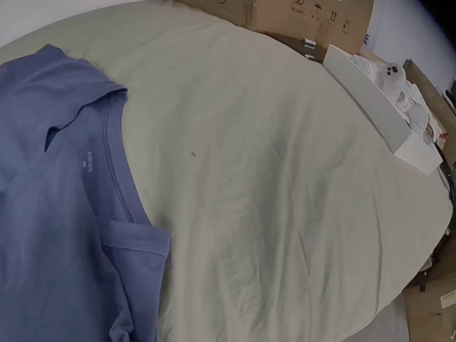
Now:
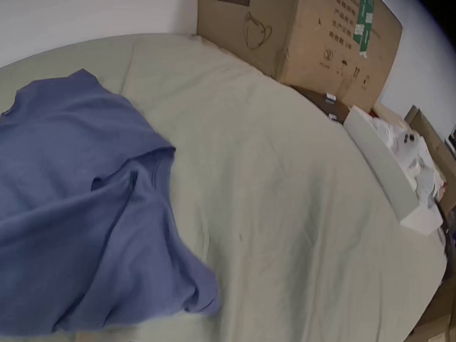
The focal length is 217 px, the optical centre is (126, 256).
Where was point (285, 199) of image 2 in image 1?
[248, 120]
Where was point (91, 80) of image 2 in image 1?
[56, 51]
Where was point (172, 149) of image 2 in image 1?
[124, 90]
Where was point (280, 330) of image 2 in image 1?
[249, 245]
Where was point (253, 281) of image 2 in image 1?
[210, 195]
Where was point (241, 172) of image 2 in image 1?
[196, 101]
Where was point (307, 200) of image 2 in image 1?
[275, 122]
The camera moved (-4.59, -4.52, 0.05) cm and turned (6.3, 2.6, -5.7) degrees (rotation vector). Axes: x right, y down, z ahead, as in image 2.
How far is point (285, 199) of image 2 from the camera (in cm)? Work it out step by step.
Match in image 1: (248, 120)
Lens distortion: too large to triangulate
Estimated depth ≈ 19.6 cm
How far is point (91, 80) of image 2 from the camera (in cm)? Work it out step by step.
Match in image 1: (56, 51)
Lens distortion: too large to triangulate
Estimated depth ≈ 31.4 cm
